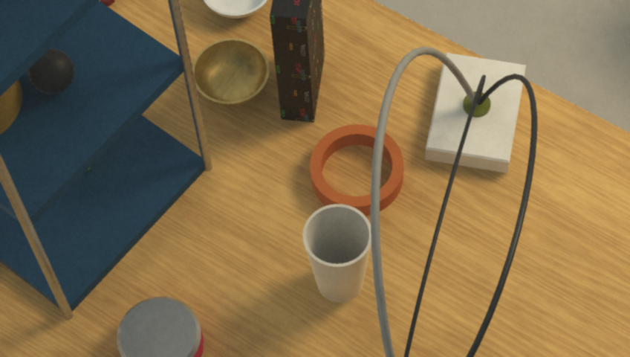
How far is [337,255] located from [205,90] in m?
0.253

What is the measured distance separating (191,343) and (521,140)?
42.5 cm

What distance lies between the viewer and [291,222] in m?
1.582

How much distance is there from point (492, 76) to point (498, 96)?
0.083 ft

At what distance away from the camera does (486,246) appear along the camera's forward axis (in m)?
1.559

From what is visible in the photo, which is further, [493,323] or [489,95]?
[489,95]

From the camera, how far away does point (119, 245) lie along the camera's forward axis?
1.560 m

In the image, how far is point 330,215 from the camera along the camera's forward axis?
1477mm

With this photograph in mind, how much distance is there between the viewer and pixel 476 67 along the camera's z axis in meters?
1.634

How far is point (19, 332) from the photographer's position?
1533 mm

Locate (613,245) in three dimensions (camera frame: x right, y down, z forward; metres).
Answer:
(0.311, 0.069, 1.554)

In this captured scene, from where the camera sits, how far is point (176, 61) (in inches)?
56.31

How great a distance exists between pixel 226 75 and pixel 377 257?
0.499m

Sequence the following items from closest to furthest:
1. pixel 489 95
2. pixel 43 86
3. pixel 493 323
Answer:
pixel 43 86
pixel 493 323
pixel 489 95

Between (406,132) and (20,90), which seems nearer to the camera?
(20,90)

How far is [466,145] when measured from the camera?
1.587 m

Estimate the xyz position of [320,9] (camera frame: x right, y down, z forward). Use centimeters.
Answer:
(0.6, -18.0, 158.5)
